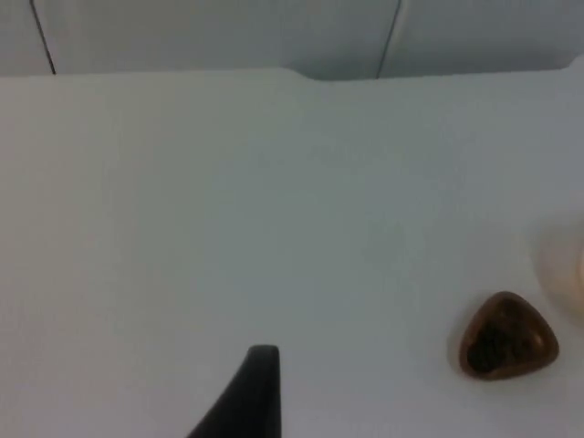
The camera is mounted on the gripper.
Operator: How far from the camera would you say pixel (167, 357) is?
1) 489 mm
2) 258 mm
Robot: 1)
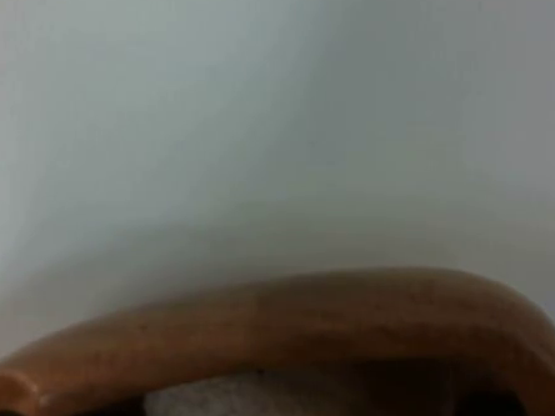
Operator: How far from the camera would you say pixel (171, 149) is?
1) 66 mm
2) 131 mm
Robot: 2)
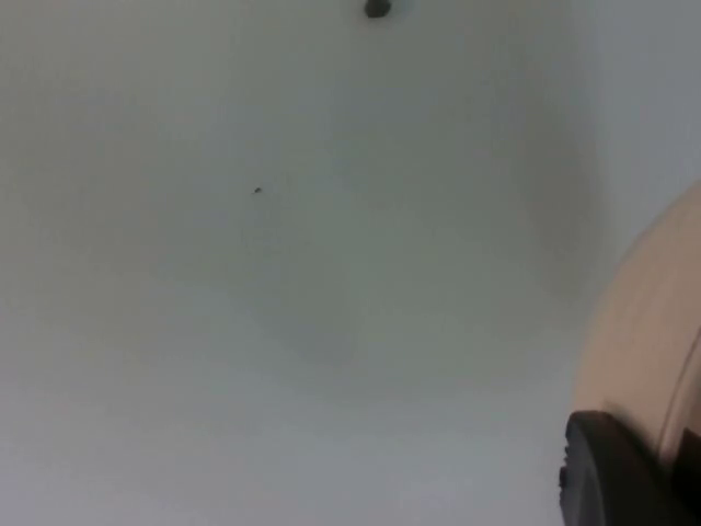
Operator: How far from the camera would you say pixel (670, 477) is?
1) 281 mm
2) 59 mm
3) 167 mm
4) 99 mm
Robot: 4)
